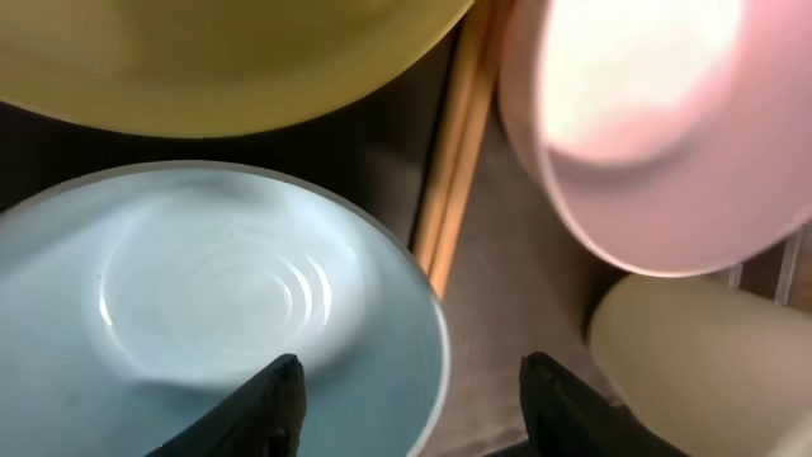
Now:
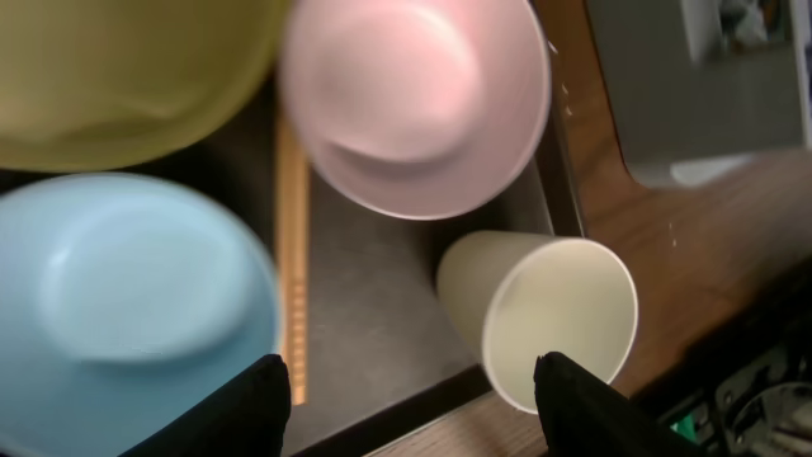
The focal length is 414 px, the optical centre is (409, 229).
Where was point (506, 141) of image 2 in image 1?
[787, 164]
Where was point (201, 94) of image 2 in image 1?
[353, 17]
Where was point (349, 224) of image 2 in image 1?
[510, 236]
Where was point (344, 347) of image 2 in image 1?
[464, 384]
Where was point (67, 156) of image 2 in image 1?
[143, 97]
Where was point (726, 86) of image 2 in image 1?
out of view
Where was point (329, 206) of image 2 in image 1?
[491, 209]
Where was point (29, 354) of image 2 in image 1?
[74, 383]
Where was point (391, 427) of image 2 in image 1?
out of view
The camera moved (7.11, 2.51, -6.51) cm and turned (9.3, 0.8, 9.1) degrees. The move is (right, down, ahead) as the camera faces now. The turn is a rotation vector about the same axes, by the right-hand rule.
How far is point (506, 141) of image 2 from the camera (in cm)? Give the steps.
In image 1: (787, 164)
Lens distortion: small
With the camera's turn undone = (787, 164) rotated by (-9.3, -0.8, -9.1) degrees = (759, 176)
Parallax in x = 759 - 506 = 253 px
Pixels from centre = 759 - 409 = 350 px
Depth = (focal length * move right - pixels from centre * move ahead) / parallax = (414 * 7.11 - 350 * (-6.51)) / 253 = (2943.54 - (-2278.5)) / 253 = 5222.04 / 253 = 20.6 cm
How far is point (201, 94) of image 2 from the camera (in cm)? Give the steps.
In image 1: (353, 17)
Lens distortion: small
With the camera's turn undone = (353, 17) rotated by (-9.3, -0.8, -9.1) degrees = (325, 106)
Parallax in x = 325 - 201 = 124 px
Pixels from centre = 325 - 409 = -84 px
Depth = (focal length * move right - pixels from centre * move ahead) / parallax = (414 * 7.11 - (-84) * (-6.51)) / 124 = (2943.54 - 546.84) / 124 = 2396.7 / 124 = 19.3 cm
